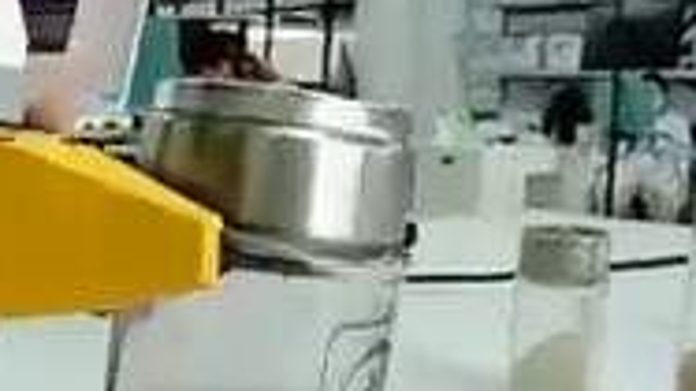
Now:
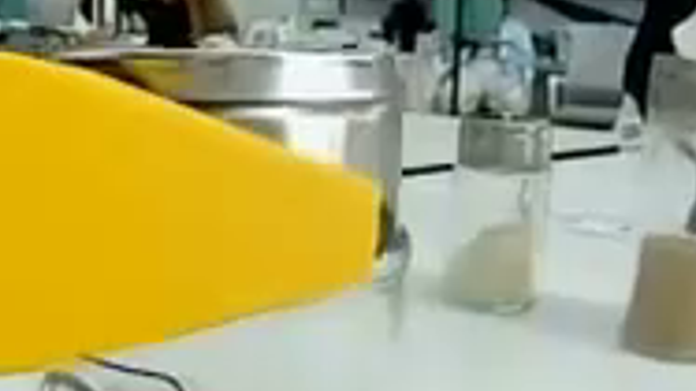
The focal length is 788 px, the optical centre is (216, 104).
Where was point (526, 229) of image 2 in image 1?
[583, 339]
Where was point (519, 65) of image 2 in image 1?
[675, 156]
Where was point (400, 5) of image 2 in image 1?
[560, 96]
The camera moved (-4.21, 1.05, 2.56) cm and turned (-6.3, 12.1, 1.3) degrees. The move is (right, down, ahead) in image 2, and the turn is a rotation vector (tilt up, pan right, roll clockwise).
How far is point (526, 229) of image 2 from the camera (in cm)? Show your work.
Same point in image 1: (583, 339)
Lens distortion: too large to triangulate
Depth ≈ 32.9 cm
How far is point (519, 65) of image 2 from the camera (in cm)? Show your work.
Same point in image 1: (675, 156)
Lens distortion: too large to triangulate
Depth ≈ 418.7 cm
